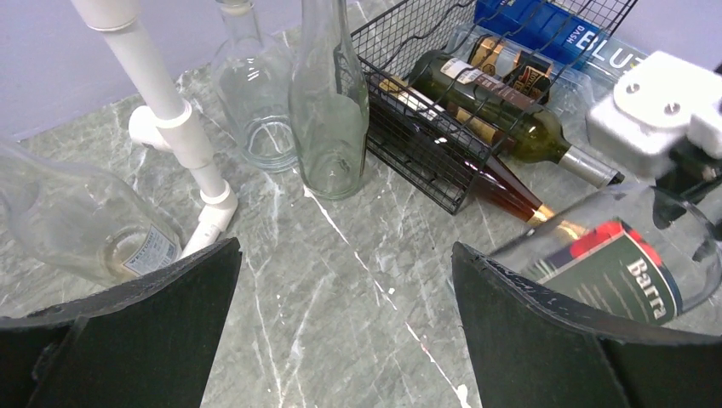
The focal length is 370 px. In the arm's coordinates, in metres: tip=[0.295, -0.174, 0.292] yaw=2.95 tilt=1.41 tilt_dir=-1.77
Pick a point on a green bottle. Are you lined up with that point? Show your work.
Green bottle: at (510, 110)
Going straight down, the gripper lands at: (344, 352)
Offset right in the image ≈ 0.195 m
Offset up in the image ≈ 0.268 m
Image right, in the arm's axes = (cos(yaw), sin(yaw)) = (cos(2.95), sin(2.95)) = (-0.982, 0.190)
Image up, in the arm's axes = (-sin(yaw), cos(yaw)) = (-0.190, -0.982)
Move = offset right × image right + offset up × image up = 0.195 × (-0.982, 0.190) + 0.268 × (-0.190, -0.982) = (-0.242, -0.226) m
Goal = tip + move = (0.295, -0.174) + (-0.242, -0.226) = (0.053, -0.400) m
Distance to move = √((-0.242)² + (-0.226)²) = 0.331 m
Lined up (within 0.02 m)? 0.331 ≥ 0.02, so no
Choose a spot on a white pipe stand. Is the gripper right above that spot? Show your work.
White pipe stand: at (163, 127)
Going straight down, the gripper lands at: (344, 352)
Offset right in the image ≈ -0.152 m
Offset up in the image ≈ 0.145 m
Image right, in the arm's axes = (cos(yaw), sin(yaw)) = (cos(2.95), sin(2.95)) = (-0.982, 0.190)
Image up, in the arm's axes = (-sin(yaw), cos(yaw)) = (-0.190, -0.982)
Move = offset right × image right + offset up × image up = -0.152 × (-0.982, 0.190) + 0.145 × (-0.190, -0.982) = (0.122, -0.171) m
Goal = tip + move = (0.295, -0.174) + (0.122, -0.171) = (0.417, -0.345) m
Distance to move = √(0.122² + (-0.171)²) = 0.210 m
Lined up (within 0.02 m)? 0.210 ≥ 0.02, so no
